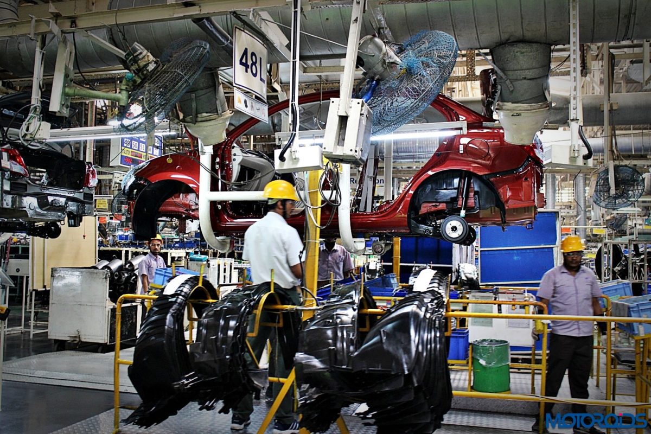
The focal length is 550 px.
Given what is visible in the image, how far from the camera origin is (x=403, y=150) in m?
9.51

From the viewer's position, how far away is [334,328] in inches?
109

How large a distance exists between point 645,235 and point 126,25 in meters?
10.6

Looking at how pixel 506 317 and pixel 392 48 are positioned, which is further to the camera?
pixel 392 48

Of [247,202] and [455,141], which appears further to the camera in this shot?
[247,202]

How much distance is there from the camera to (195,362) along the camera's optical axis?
2994 mm

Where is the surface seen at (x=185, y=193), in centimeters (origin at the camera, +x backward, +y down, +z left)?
(-754, -32, 194)

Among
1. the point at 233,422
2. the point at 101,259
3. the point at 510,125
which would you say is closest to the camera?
the point at 233,422

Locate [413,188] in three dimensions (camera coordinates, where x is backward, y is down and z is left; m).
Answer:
(-5.69, -0.30, -0.91)

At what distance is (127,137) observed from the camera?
8.54m

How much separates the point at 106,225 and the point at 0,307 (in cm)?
1171

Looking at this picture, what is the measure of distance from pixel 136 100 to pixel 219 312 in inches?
86.5

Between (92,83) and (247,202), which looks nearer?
(247,202)

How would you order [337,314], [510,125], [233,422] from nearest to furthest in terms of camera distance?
[337,314] → [233,422] → [510,125]

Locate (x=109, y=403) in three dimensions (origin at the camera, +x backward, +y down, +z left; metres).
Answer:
(-4.73, 1.62, 1.87)

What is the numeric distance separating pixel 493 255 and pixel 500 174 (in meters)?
2.99

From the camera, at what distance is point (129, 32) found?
575 centimetres

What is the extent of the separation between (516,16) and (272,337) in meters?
3.50

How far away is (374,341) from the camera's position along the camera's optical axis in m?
2.61

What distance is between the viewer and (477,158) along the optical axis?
5445mm

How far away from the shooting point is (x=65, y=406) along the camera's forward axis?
4582 millimetres

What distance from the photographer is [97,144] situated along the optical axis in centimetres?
1541

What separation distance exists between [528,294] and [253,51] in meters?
3.87
